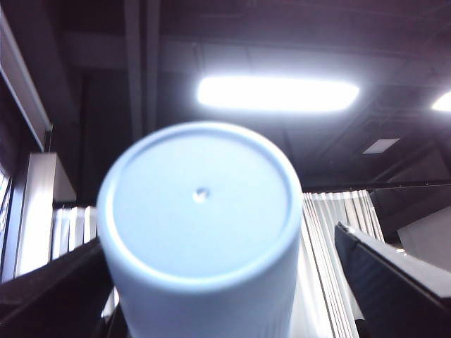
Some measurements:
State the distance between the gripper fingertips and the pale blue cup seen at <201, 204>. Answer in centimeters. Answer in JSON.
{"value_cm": 4.9}
